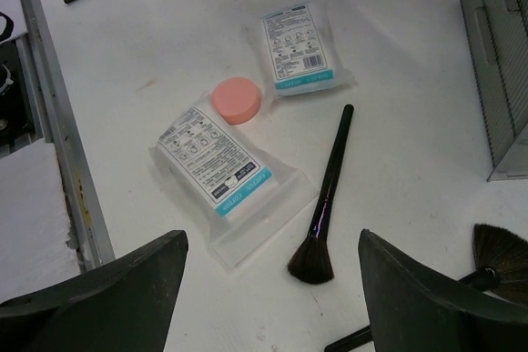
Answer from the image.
Along the tool axis, the fan brush at 514,266 sits beyond the tool tip by 56 mm.
Between the grey drawers at 523,68 and the straight brush at 325,205, the end-of-arm tool is nearest to the straight brush.
Measured left/right from the fingertips, the fan brush at 514,266 sits 187 mm right.
The round pink puff at 237,100 lies to the gripper's left.
